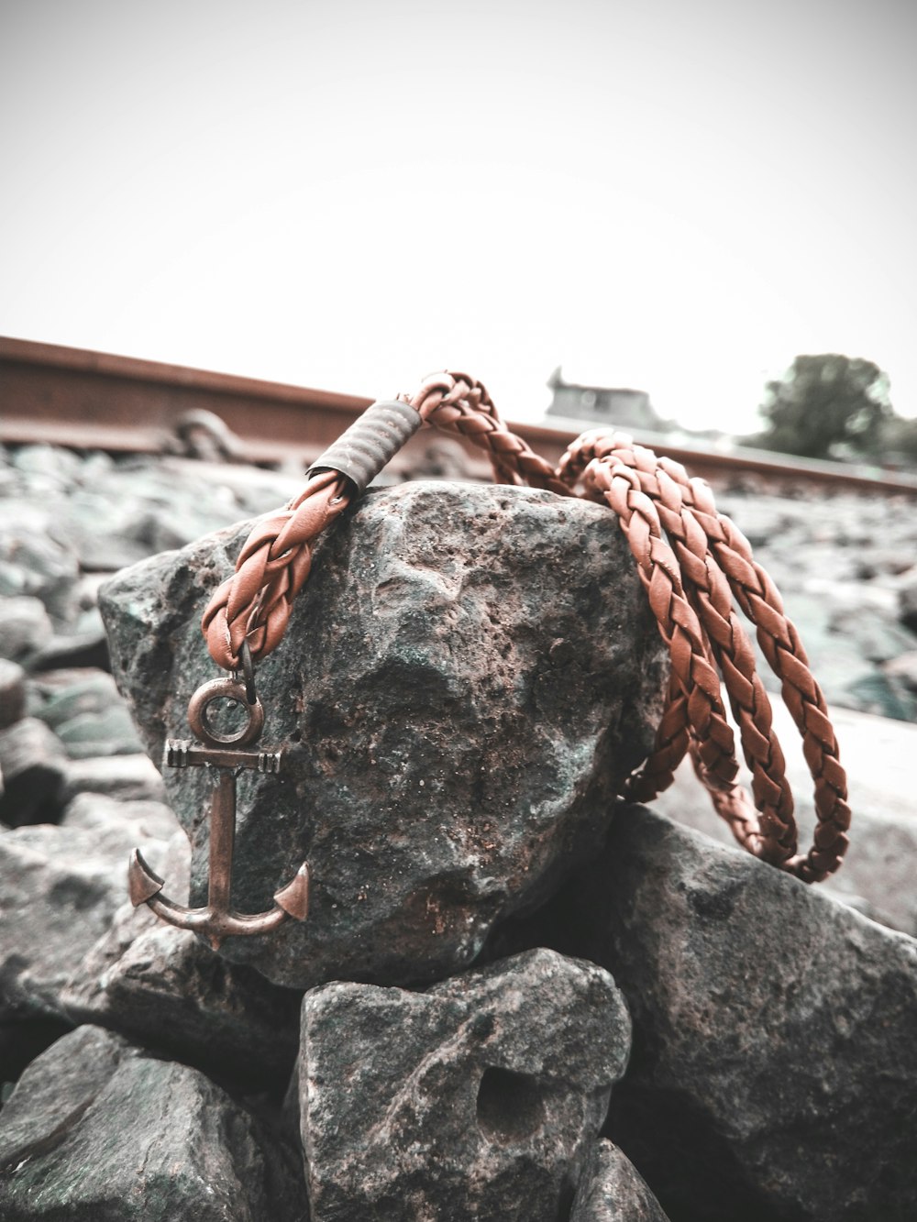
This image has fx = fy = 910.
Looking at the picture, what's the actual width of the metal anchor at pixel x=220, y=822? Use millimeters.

Around 18 millimeters.

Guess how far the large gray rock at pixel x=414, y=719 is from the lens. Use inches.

Around 3.9 inches.

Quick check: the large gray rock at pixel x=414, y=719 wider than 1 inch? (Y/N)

Y.

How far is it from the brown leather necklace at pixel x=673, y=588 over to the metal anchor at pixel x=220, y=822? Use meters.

Around 0.056 meters.

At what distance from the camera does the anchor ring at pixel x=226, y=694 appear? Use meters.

Around 0.095 meters.

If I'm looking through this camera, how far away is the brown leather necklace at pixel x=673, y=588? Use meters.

Around 0.104 meters.

